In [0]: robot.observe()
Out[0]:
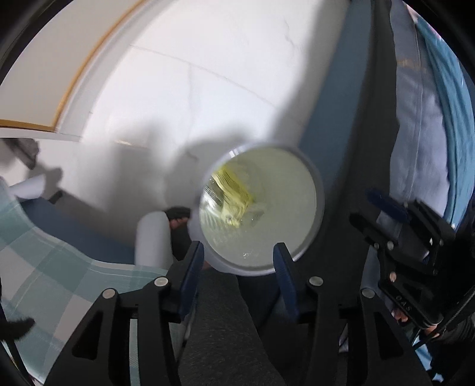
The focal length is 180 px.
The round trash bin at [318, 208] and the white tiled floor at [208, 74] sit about 426 mm from each other.
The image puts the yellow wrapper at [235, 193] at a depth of 409 mm.
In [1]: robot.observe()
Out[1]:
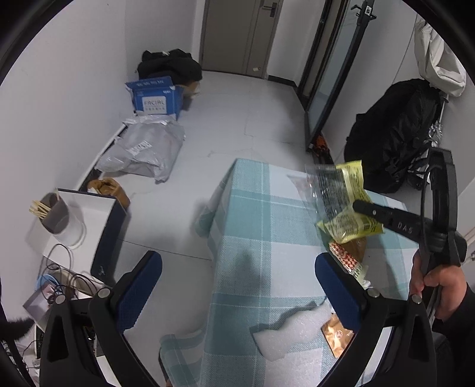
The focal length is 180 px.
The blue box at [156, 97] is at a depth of 888 mm.
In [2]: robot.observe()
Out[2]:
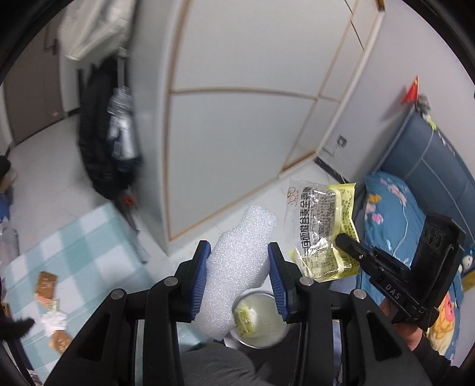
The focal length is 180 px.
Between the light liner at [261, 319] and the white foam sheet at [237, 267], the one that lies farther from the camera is the light liner.
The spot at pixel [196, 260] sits 104 mm from the camera.
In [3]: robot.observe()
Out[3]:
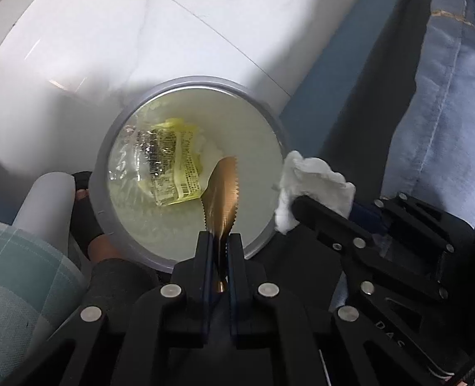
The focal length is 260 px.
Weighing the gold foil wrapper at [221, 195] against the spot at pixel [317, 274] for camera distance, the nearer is the gold foil wrapper at [221, 195].
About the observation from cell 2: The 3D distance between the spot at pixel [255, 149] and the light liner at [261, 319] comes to 667 mm.
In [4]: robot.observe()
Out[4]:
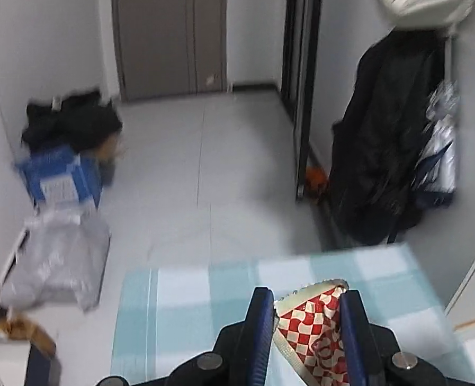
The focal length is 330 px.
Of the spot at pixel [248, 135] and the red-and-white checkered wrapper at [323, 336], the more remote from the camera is the spot at pixel [248, 135].
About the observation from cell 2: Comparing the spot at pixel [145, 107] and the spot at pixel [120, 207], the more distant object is the spot at pixel [120, 207].
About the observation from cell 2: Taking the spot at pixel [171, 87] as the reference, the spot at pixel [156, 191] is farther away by 210 mm.
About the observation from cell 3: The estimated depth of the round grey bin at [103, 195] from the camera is 225 mm.
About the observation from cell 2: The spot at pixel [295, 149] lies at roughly 1071 mm from the camera.
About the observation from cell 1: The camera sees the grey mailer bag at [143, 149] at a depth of 701 mm.
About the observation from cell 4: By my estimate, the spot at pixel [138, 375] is 338 mm from the camera.
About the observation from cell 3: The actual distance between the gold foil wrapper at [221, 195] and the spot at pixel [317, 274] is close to 169 mm.
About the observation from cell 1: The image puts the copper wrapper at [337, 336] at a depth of 161 mm.
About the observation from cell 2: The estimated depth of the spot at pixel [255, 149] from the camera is 702 mm.
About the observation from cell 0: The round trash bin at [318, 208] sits 252 mm from the camera.
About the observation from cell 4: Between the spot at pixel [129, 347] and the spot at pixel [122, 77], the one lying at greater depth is the spot at pixel [122, 77].
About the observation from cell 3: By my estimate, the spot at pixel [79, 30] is 349 mm from the camera.
